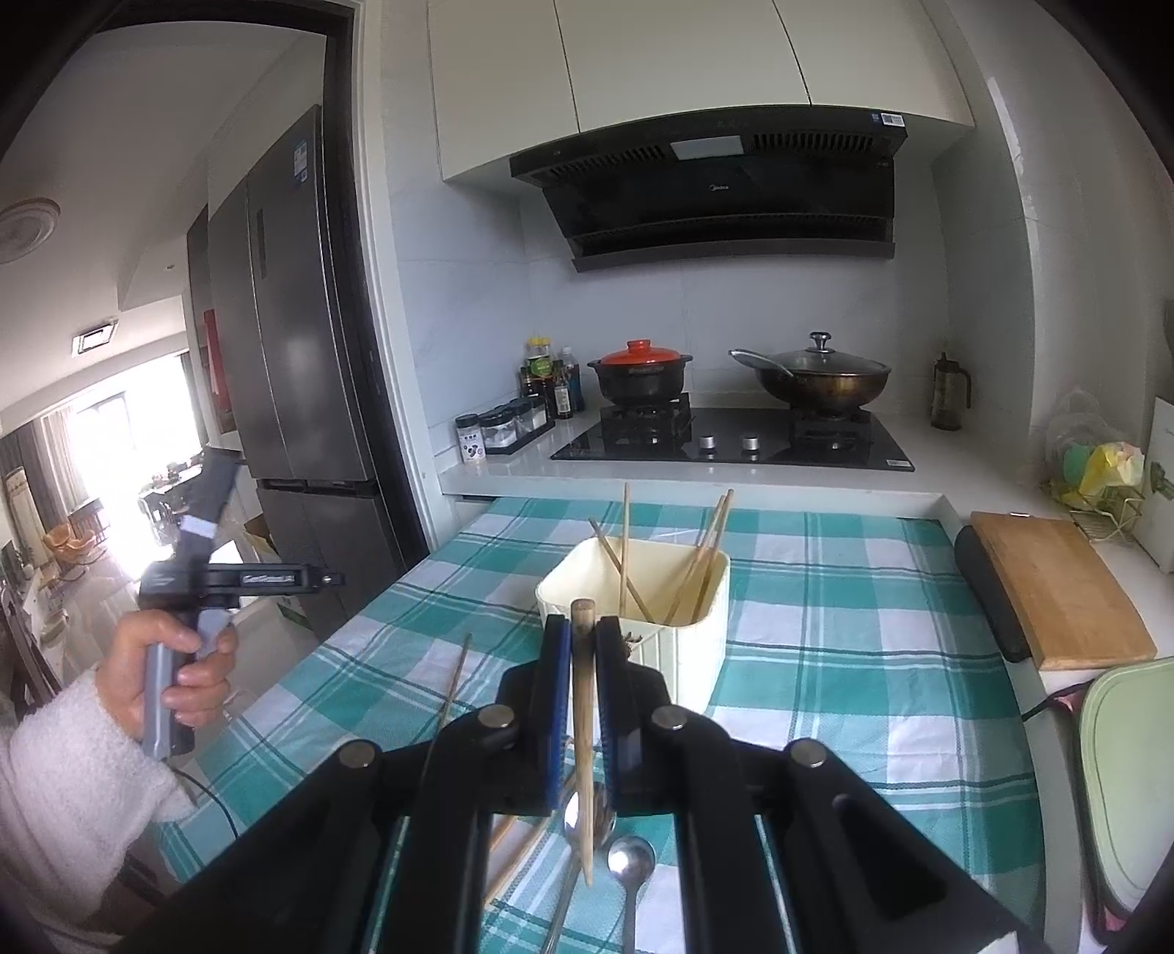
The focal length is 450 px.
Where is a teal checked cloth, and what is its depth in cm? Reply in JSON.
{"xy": [862, 643], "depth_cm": 42.2}
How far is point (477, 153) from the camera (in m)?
0.819
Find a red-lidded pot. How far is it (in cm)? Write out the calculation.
Pixel: (637, 376)
Endpoints: (597, 375), (684, 369)
Size in pixels = sqrt((684 - 597)**2 + (375 - 369)**2) = 87 px
Actual size ~ 20.2 cm
Distance = focal length * actual size / size in pixels = 450 * 20.2 / 87 = 104.5 cm
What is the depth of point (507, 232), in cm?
116.4
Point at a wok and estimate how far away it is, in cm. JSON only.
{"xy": [825, 379], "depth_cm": 74.8}
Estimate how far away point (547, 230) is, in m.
1.216
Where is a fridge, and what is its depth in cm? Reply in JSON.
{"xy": [312, 412], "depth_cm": 104.8}
